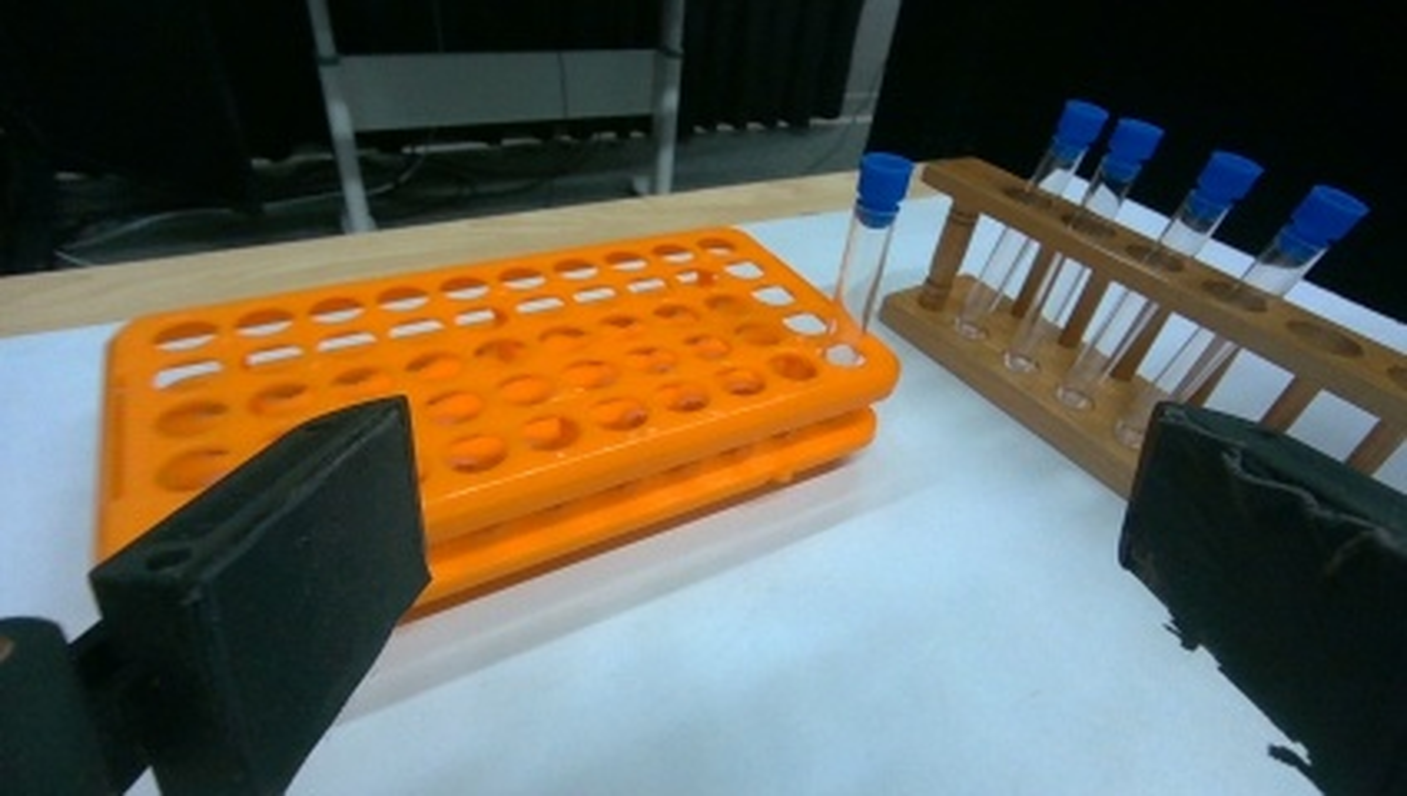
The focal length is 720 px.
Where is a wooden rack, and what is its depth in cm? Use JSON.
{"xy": [1335, 363], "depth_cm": 22.4}
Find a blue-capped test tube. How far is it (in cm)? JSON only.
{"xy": [1229, 174], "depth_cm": 24.7}
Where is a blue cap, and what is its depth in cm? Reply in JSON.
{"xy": [887, 170], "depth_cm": 22.2}
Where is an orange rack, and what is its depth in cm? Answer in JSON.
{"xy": [622, 379], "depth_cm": 23.8}
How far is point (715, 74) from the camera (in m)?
2.333
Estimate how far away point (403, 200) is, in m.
1.824
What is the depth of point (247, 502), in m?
0.062
